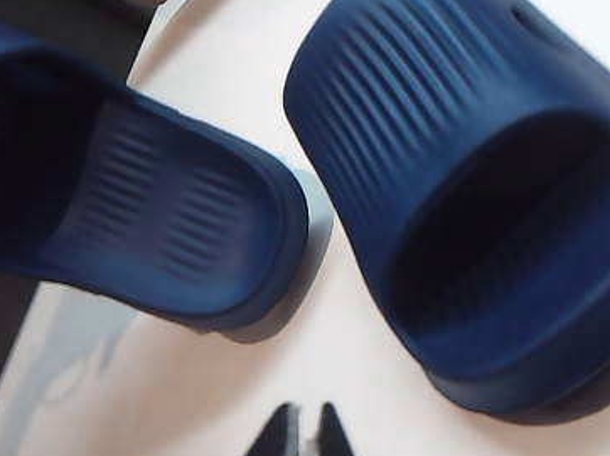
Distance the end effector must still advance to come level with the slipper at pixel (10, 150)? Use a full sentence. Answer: In the gripper's forward direction, the gap from the tips to the slipper at pixel (10, 150) measures 24.8 cm.
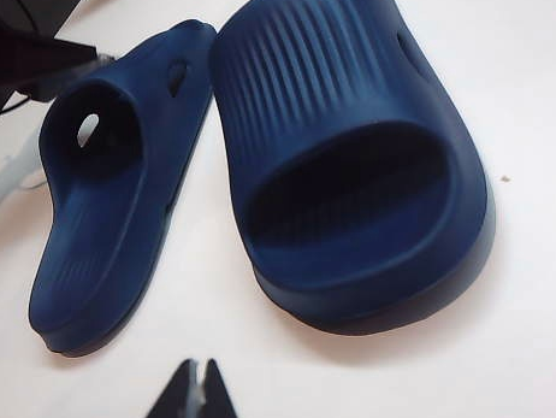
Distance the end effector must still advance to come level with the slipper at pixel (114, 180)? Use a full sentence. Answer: In the gripper's forward direction, the gap from the tips to the slipper at pixel (114, 180) measures 25.4 cm.
